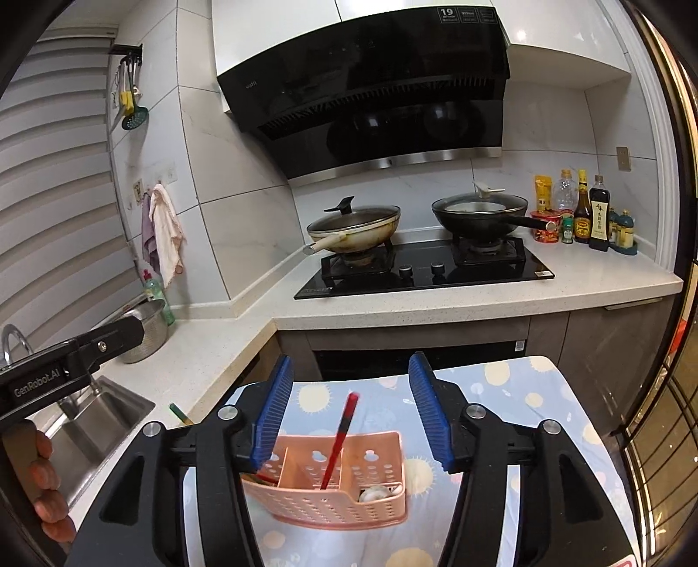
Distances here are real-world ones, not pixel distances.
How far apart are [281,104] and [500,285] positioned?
841mm

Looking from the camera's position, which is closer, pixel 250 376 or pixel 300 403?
pixel 300 403

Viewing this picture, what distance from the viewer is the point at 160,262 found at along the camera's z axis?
676 mm

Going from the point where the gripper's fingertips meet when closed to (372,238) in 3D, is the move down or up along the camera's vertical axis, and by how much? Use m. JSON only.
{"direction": "up", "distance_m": 0.201}

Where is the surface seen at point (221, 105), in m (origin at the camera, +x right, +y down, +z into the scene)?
(-0.445, -0.645, 0.686)

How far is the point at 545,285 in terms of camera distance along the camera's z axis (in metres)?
0.560

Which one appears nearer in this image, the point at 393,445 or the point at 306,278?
the point at 393,445

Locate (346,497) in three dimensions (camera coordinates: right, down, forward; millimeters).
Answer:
(-4, 186, 194)

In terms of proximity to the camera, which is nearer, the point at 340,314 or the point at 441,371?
the point at 441,371

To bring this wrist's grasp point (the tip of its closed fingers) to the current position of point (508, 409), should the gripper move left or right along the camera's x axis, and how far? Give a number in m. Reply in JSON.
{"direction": "right", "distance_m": 0.259}

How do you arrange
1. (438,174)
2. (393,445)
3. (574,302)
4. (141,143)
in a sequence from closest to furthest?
(393,445) < (574,302) < (141,143) < (438,174)

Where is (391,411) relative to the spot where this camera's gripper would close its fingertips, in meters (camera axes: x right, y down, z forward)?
(0.067, 0.165, 0.296)

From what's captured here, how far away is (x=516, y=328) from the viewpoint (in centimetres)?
57.3

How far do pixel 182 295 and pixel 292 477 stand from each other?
0.795m

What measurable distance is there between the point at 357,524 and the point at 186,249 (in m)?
0.823

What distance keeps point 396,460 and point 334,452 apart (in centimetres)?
7.0

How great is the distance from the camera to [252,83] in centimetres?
62.6

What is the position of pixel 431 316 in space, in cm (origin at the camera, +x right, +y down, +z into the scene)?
(18.5, 5.5, 60.6)

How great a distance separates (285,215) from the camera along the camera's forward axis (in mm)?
1107

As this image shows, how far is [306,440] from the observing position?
253 mm

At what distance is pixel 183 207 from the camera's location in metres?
0.659

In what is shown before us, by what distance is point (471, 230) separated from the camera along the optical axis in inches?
28.64

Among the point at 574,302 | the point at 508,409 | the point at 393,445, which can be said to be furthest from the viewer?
the point at 574,302

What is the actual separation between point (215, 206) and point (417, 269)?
64.6 centimetres

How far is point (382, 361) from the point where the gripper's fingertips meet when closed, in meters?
0.613

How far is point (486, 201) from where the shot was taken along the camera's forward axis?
0.722 meters

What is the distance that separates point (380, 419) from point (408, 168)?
94.4 cm
